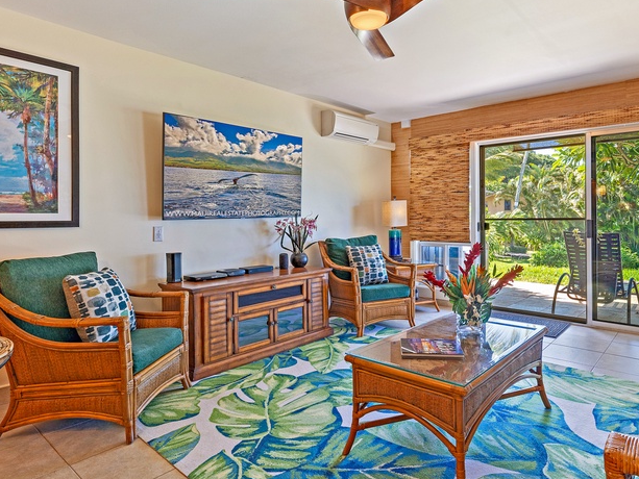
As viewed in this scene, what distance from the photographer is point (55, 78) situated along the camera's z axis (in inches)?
117

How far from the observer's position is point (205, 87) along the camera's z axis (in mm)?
3729

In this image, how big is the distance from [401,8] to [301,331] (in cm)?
280

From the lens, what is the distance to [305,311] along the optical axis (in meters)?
3.87

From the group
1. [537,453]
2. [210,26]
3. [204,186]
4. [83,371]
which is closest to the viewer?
[537,453]

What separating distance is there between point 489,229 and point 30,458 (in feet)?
14.7

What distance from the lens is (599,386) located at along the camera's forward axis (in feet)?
8.64

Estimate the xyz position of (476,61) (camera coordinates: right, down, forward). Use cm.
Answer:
(131, -147, 320)

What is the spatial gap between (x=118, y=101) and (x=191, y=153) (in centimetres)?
63

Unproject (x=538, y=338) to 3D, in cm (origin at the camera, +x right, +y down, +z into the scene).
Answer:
(126, 57, 226)

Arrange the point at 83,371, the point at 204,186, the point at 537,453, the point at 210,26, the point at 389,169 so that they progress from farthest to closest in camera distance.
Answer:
1. the point at 389,169
2. the point at 204,186
3. the point at 210,26
4. the point at 83,371
5. the point at 537,453

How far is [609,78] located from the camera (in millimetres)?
3471

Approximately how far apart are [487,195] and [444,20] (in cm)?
277

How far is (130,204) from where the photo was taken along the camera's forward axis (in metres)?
3.38

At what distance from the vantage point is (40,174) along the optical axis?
9.68 ft

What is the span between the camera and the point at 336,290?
4.23 meters

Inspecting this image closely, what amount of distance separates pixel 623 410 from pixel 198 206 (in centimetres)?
338

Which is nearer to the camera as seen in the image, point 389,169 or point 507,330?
point 507,330

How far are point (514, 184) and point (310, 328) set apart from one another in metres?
2.85

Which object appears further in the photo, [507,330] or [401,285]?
[401,285]

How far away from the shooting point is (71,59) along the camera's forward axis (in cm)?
303

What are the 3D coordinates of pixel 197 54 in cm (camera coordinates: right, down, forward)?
(-96, -150, 337)
